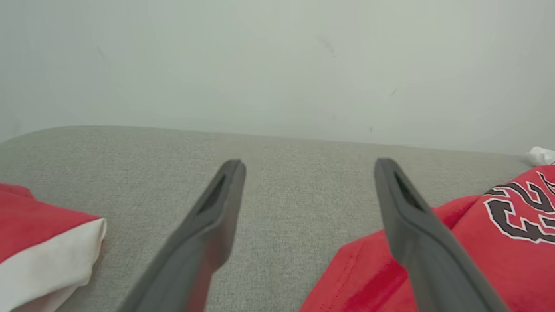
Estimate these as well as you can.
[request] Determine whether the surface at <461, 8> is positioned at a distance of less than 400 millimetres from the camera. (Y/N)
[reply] N
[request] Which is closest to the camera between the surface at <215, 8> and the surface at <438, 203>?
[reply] the surface at <438, 203>
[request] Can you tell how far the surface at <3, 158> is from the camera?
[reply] 346 millimetres
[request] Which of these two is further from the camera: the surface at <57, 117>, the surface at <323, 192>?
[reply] the surface at <57, 117>
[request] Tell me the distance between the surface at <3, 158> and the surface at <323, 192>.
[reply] 327 millimetres
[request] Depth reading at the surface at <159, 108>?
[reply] 644 millimetres
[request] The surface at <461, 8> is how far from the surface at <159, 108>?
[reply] 613 millimetres
